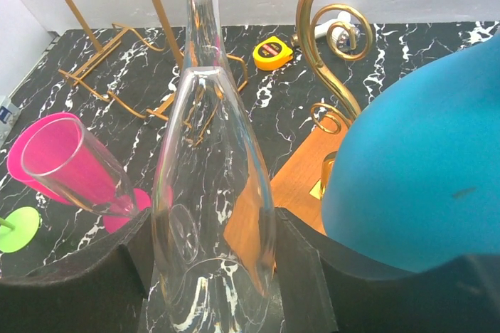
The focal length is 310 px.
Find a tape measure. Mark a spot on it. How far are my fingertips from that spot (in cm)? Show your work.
Where the fingertips would meet: at (216, 213), depth ≈ 14.9 cm
Tape measure: at (273, 53), depth ≈ 50.4 cm
Ahead = object depth − fingertip depth = 50.4 − 14.9 = 35.5 cm
Right of the fingertips ≈ 8.9 cm
Down from the fingertips ≈ -21.6 cm
Distance = √(ahead² + right² + down²) = √(35.5² + 8.9² + (-21.6)²) = 42.5 cm
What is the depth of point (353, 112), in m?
0.226
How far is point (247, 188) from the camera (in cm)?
11.1
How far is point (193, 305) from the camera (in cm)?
13.0
